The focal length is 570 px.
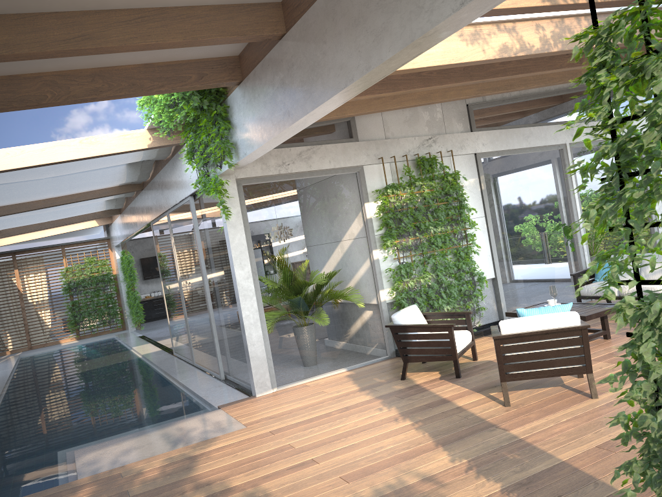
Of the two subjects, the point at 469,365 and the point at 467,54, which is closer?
the point at 467,54

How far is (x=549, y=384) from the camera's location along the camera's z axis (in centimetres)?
548

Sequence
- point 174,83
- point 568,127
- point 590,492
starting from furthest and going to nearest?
point 174,83, point 590,492, point 568,127

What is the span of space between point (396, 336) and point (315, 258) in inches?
62.2

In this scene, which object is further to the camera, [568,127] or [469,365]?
[469,365]

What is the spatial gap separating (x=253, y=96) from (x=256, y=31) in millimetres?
973

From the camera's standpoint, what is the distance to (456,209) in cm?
828

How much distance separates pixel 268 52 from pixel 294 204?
8.59 feet

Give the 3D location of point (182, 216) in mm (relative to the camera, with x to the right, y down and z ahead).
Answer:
(-2326, -502, 8987)

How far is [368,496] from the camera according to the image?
3.78m

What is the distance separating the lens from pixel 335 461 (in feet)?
14.7

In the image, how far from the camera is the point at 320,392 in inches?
261

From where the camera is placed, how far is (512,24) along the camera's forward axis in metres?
6.12

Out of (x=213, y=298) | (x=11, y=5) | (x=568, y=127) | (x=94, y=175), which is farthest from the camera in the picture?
(x=94, y=175)

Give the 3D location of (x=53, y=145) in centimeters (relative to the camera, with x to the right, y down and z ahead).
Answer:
(-353, -132, 731)

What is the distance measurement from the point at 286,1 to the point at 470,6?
218 centimetres

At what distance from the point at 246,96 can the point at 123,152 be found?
288 centimetres

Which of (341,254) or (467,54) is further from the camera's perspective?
(341,254)

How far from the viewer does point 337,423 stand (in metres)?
5.40

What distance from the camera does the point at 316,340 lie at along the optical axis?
738 centimetres

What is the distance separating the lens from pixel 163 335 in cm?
1551

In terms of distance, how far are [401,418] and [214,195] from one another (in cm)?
310

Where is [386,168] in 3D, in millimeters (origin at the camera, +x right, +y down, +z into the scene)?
(780, -1113, 7994)
